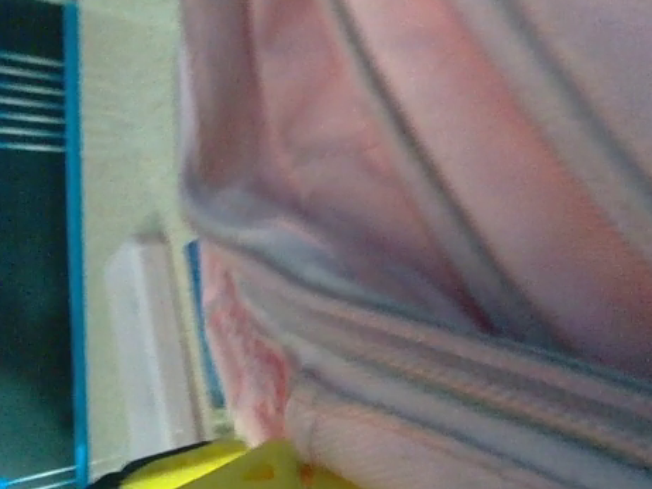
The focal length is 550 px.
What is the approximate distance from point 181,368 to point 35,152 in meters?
0.42

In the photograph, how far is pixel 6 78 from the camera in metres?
0.67

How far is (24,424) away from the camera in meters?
0.69

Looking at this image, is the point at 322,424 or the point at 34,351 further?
the point at 34,351

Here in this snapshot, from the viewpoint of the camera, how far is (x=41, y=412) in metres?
0.70

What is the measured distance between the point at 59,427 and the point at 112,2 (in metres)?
0.54

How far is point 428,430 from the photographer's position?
0.07 metres

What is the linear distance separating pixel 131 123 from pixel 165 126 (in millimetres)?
78

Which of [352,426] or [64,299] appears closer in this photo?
[352,426]

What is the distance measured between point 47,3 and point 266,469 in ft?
2.57

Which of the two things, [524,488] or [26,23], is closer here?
[524,488]

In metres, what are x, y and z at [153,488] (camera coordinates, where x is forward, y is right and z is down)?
(0.202, -0.066, 0.093)

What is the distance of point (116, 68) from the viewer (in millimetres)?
548

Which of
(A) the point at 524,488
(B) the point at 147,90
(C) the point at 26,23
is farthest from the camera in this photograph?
(C) the point at 26,23

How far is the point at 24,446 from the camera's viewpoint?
2.255 feet

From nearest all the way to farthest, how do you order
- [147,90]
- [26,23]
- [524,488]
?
[524,488] → [147,90] → [26,23]

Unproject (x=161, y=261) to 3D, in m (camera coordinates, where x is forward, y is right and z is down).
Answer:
(0.456, -0.138, 0.014)

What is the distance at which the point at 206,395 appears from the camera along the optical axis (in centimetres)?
41.9

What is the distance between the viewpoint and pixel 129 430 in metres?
0.46

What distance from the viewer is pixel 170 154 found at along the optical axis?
0.46 meters

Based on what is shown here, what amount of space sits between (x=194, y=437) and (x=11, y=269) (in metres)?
0.41

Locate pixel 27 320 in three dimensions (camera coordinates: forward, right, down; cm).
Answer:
(68.9, -38.6, 9.8)

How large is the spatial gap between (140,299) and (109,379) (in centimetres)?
19.7
